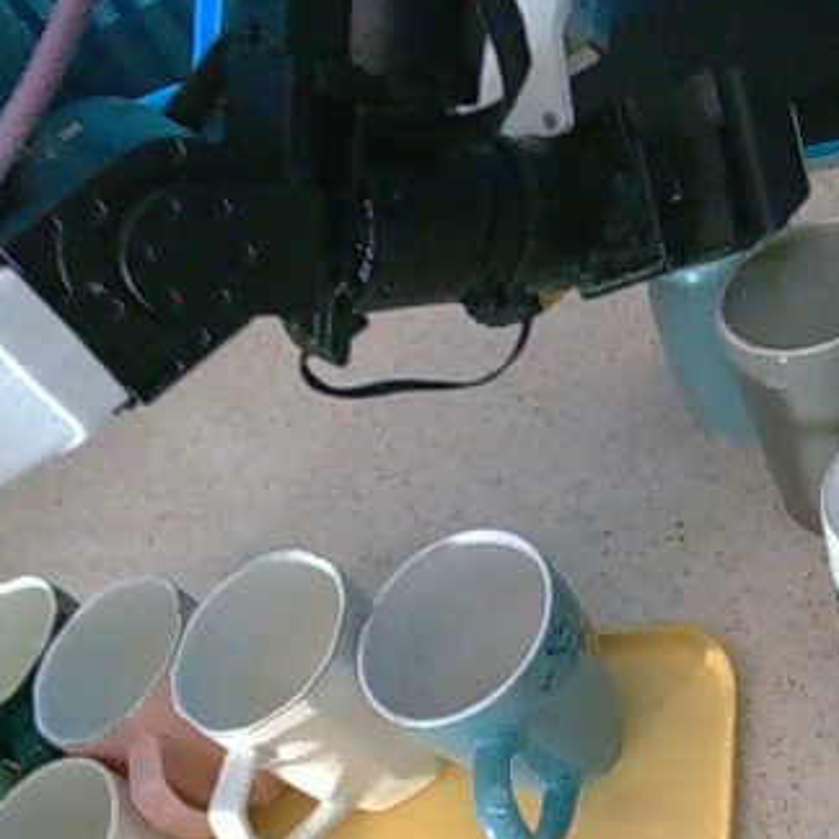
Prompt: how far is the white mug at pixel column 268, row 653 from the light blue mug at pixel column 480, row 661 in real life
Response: about 9cm

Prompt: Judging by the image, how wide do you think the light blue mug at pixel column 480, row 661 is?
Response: about 7cm

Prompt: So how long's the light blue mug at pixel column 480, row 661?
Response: about 11cm

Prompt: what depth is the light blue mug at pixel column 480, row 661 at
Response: about 42cm

